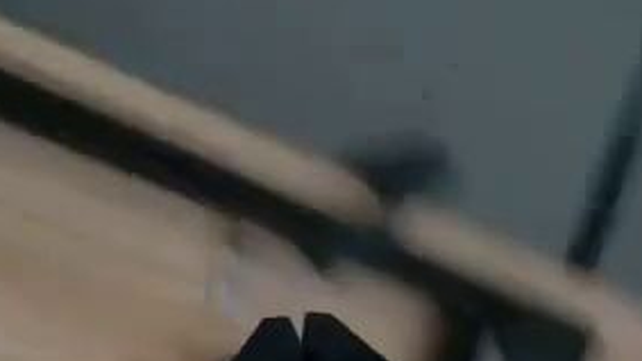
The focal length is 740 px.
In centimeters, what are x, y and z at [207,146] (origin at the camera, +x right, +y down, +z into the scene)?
(-5.4, -1.6, 34.1)

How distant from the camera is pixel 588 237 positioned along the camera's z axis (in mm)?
1459

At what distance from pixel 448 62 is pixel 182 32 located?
47.4cm

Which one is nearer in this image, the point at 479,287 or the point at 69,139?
the point at 69,139

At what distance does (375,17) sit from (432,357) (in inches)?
38.72

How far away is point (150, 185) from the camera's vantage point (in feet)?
1.118

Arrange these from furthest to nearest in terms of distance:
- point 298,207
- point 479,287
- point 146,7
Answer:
point 146,7 → point 479,287 → point 298,207

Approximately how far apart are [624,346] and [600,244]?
1.101 meters

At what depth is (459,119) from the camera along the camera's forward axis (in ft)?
4.454

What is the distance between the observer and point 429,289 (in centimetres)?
38.1

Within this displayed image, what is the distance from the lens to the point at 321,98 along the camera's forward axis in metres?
1.262

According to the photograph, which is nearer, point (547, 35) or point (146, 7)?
point (146, 7)

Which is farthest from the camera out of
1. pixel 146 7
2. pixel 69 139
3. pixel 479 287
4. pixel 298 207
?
pixel 146 7

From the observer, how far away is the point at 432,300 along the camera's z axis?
38.9 centimetres

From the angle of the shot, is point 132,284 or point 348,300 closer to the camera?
point 132,284

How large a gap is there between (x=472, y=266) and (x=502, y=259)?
0.072ft

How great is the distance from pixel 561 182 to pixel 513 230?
0.428 ft

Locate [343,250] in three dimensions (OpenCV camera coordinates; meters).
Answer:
(0.010, 0.035, 0.366)

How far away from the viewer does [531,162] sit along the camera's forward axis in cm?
141.2

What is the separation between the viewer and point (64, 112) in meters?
0.318

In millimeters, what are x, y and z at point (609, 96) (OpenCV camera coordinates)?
(527, -153, 1474)

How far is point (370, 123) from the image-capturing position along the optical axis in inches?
51.07
